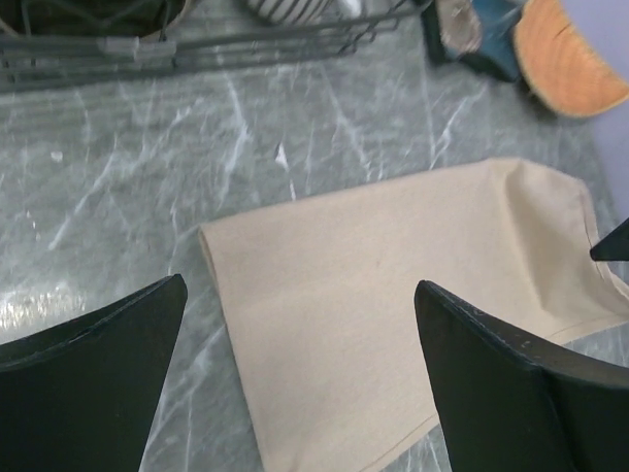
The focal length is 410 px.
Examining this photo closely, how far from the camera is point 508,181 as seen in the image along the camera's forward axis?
53.3 cm

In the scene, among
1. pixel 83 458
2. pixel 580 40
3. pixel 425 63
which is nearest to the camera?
pixel 83 458

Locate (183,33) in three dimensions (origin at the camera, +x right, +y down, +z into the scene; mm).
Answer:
(-113, -175, 347)

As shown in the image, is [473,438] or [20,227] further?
[20,227]

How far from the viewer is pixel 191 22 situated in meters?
0.351

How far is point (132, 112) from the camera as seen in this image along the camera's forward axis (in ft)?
1.036

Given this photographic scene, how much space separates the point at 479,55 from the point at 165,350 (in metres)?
0.526

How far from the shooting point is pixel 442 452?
0.390 metres

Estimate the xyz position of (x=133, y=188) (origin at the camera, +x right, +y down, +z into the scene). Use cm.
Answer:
(-13.7, -3.6, 30.4)

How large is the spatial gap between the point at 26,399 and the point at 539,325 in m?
0.554

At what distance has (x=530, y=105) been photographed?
0.605 metres

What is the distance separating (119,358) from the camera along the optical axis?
0.331ft

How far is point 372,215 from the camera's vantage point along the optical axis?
40.9cm

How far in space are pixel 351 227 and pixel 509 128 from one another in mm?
326

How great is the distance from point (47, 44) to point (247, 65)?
197mm

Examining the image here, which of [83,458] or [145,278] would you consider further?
[145,278]

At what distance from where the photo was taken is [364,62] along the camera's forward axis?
452mm

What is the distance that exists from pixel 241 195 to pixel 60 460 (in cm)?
27.8

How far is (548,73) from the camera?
2.082 ft

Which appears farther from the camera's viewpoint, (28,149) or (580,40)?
(580,40)

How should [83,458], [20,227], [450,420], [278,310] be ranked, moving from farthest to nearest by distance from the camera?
1. [278,310]
2. [20,227]
3. [450,420]
4. [83,458]

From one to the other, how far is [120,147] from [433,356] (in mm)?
278

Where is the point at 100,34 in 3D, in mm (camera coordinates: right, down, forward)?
(-137, -129, 256)
